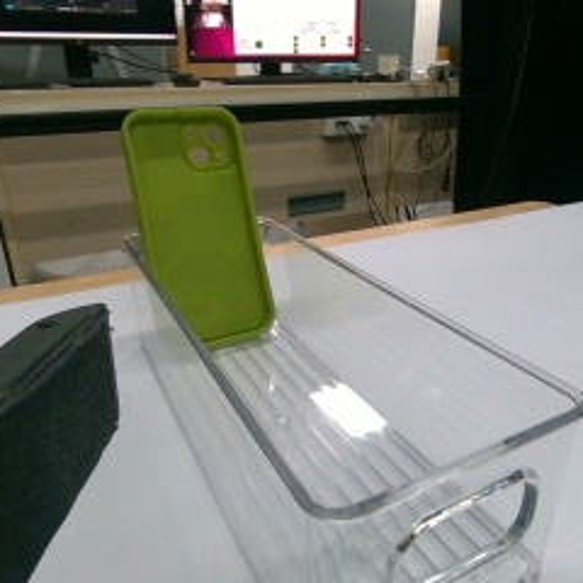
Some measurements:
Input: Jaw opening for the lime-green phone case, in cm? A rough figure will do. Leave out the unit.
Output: 7
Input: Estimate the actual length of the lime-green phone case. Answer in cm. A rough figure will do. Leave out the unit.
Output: 15
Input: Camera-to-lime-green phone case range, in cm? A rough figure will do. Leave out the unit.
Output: 34
